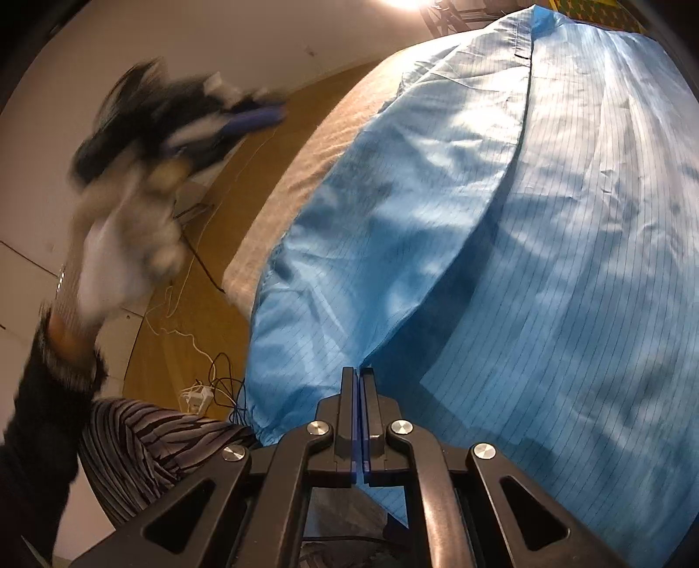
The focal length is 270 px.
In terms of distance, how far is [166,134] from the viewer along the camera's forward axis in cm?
12.2

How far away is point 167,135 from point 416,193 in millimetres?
173

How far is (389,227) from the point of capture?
0.539 ft

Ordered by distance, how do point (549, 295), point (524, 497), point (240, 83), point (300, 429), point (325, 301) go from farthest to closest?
1. point (240, 83)
2. point (325, 301)
3. point (549, 295)
4. point (300, 429)
5. point (524, 497)

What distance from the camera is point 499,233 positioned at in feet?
0.43

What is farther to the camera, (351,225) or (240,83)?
(240,83)

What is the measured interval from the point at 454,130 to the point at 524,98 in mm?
79

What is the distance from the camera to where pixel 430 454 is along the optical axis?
0.06m

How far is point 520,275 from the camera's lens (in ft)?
0.39

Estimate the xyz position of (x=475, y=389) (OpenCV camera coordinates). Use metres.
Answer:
(0.062, 0.044, 0.116)

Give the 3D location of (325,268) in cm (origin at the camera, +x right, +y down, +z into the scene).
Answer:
(-1.5, -2.2, 18.8)

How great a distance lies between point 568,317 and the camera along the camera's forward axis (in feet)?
0.32

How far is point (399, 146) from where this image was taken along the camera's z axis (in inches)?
7.53

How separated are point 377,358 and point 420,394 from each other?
1.23 inches

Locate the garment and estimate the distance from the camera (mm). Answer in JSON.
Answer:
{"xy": [568, 219], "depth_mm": 107}

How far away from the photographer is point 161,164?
0.13m

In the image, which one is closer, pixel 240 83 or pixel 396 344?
pixel 396 344
